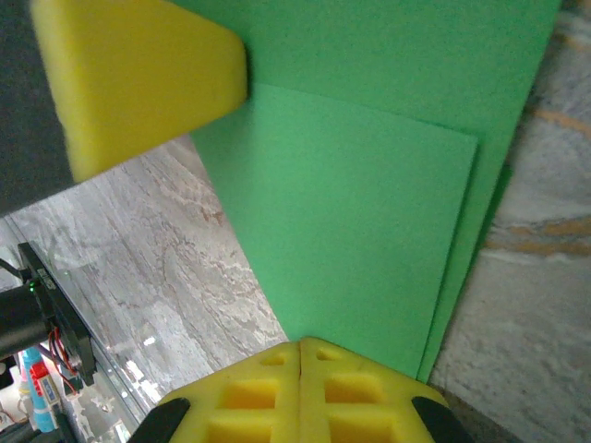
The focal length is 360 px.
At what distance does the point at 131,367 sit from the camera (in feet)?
0.77

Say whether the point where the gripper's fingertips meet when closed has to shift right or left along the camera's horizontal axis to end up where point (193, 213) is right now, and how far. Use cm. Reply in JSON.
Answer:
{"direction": "left", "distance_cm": 3.5}

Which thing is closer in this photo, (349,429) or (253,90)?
(349,429)

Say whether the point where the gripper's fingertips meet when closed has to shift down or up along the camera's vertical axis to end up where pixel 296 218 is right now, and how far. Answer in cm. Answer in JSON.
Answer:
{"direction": "up", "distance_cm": 3.6}

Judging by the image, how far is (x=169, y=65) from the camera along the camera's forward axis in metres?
0.07

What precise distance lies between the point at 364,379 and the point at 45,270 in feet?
1.38

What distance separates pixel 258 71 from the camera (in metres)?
0.08

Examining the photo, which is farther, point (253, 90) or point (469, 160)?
point (253, 90)

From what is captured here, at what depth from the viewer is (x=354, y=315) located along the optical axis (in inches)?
3.05

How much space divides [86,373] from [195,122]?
0.35 meters

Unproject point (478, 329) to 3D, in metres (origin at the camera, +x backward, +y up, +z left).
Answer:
(-0.060, -0.018, -0.031)

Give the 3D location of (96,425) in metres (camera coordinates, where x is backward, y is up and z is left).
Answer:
(-0.436, -0.249, 0.245)

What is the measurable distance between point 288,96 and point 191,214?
0.201 feet

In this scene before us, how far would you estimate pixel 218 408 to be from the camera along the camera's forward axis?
0.06m

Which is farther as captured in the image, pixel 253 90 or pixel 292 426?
pixel 253 90

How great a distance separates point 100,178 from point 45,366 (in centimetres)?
69.3

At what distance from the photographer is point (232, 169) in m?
0.09

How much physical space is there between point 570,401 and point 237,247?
80 mm

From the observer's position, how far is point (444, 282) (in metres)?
0.06

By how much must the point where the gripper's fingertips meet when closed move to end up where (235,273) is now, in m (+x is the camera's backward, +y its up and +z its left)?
(-0.016, 0.020, 0.020)

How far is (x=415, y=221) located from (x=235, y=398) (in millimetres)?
50

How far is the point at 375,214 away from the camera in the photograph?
6.6 cm

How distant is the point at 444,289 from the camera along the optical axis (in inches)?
2.41

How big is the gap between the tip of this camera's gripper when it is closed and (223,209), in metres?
0.05

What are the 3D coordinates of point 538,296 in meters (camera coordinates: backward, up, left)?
(-0.052, -0.011, -0.035)
